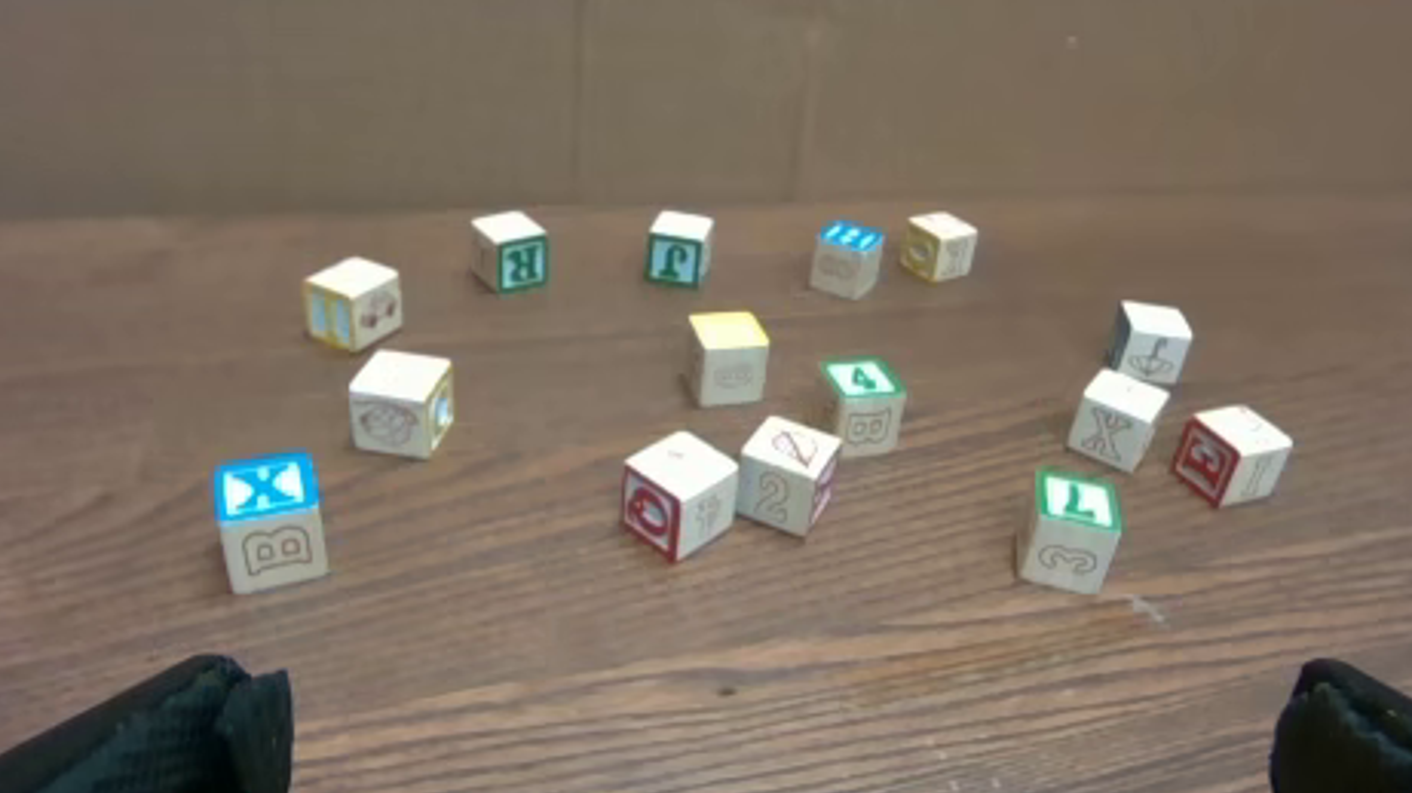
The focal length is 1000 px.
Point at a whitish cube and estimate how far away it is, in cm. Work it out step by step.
Pixel: (396, 393)
Edge pixels: (351, 395), (454, 412)
Apparent size = √((454 - 351)² + (412 - 395)²) = 104 px
True size ≈ 3.9 cm
Depth = focal length · true size / apparent size = 1000 · 3.9 / 104 = 37.5 cm
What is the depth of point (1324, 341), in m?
0.577
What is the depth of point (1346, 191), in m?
0.837
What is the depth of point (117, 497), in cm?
35.3
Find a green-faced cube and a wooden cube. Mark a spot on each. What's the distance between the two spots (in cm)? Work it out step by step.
Green-faced cube: pixel (1070, 534), depth ≈ 35.5 cm
Wooden cube: pixel (675, 497), depth ≈ 34.4 cm
Difference across the image ≈ 14.1 cm
Depth difference = 35.5 - 34.4 = 1.1 cm
Total distance = √(difference across the image² + depth difference²) = √(14.1² + 1.1²) = 14.1 cm
